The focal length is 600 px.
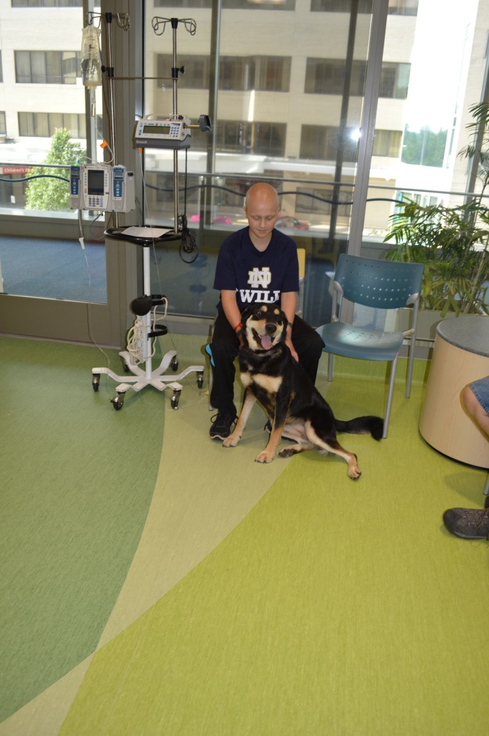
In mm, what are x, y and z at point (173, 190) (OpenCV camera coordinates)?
(-513, -1283, 4352)

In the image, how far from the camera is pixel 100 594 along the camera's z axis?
7.06ft

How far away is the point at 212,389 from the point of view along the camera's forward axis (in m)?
3.37

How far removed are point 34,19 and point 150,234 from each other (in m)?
1.84

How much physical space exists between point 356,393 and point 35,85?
301 cm

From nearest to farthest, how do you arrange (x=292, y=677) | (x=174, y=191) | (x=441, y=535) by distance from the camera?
(x=292, y=677), (x=441, y=535), (x=174, y=191)

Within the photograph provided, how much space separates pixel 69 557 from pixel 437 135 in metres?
3.57

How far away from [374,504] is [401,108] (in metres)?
2.77

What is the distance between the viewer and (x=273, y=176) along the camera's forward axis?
4230 mm

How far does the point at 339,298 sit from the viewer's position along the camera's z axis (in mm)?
4004

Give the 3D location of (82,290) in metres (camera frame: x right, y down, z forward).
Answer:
(-1.22, -0.58, 4.53)

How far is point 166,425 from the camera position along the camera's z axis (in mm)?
3418

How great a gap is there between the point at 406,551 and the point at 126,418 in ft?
5.71

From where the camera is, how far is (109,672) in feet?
6.05

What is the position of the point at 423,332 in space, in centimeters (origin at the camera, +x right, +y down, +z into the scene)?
(134, -27, 454)

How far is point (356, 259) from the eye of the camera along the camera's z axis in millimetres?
3848

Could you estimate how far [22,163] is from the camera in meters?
4.27

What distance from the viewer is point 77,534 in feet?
8.07

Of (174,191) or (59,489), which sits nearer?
(59,489)

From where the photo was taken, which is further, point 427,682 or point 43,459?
point 43,459

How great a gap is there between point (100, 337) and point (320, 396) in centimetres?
209

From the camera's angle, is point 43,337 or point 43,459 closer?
point 43,459

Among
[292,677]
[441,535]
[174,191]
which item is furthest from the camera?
[174,191]
